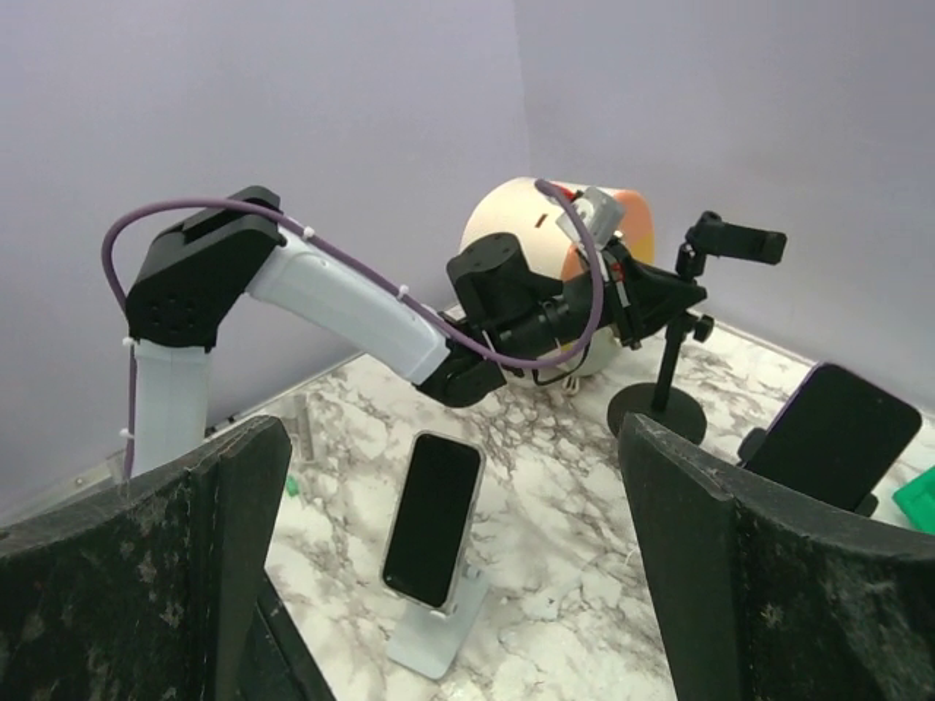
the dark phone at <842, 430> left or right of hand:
Right.
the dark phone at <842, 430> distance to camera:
37 cm.
